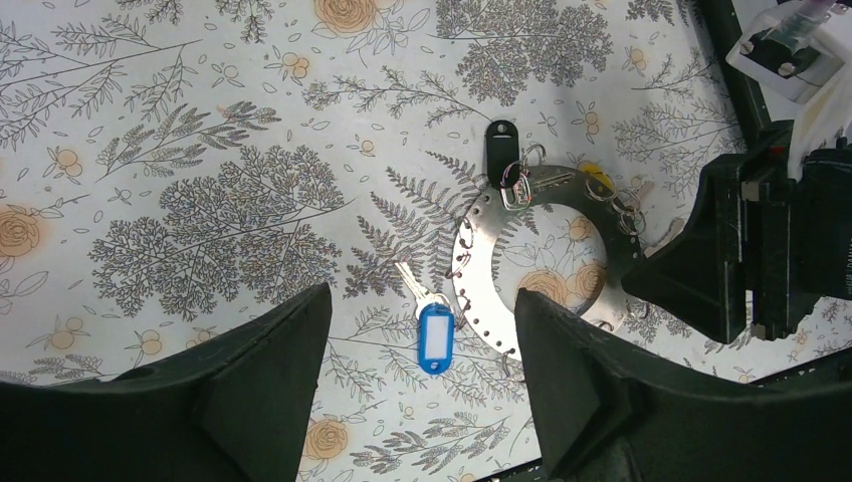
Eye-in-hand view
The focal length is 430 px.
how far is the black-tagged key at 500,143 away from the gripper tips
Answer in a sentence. The black-tagged key at 500,143 lies roughly 17.7 centimetres from the fingertips.
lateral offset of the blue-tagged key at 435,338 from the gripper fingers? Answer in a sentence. Lining my fingers up with the blue-tagged key at 435,338 takes a sideways move of 0.7 centimetres to the right.
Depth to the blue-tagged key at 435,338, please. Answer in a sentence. The blue-tagged key at 435,338 appears at a camera distance of 28.7 centimetres.
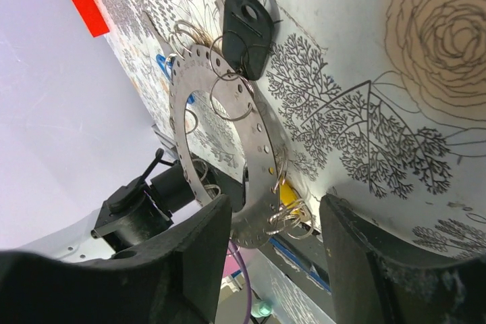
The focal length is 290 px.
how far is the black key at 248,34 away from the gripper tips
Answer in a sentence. The black key at 248,34 lies roughly 7.9 centimetres from the fingertips.
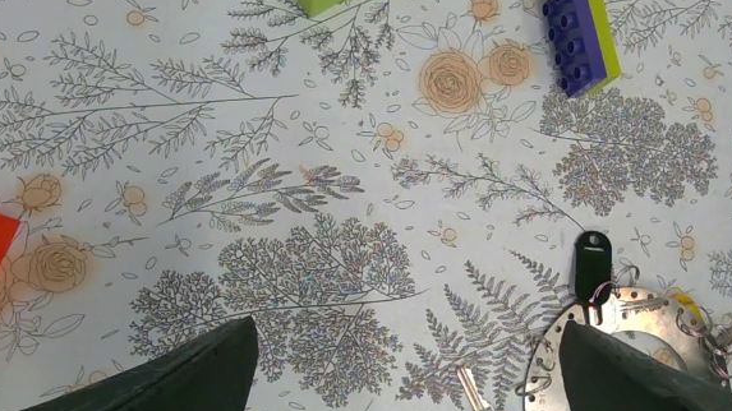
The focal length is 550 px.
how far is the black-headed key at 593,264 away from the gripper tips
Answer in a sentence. The black-headed key at 593,264 lies roughly 22.2 centimetres from the fingertips.
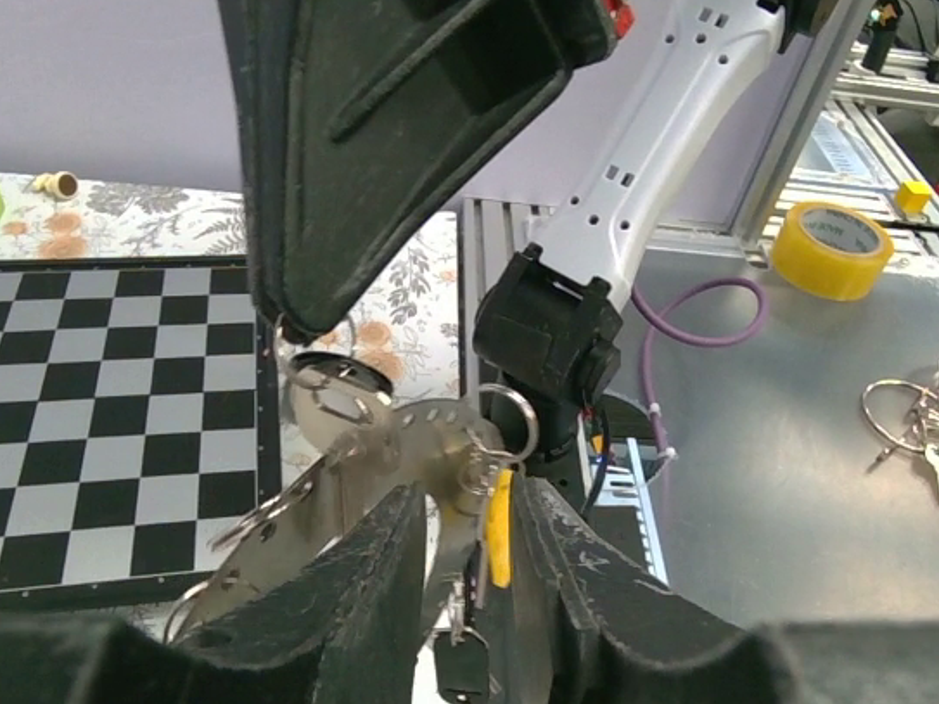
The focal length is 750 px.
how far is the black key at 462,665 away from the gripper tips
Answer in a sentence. The black key at 462,665 lies roughly 31.1 centimetres from the fingertips.
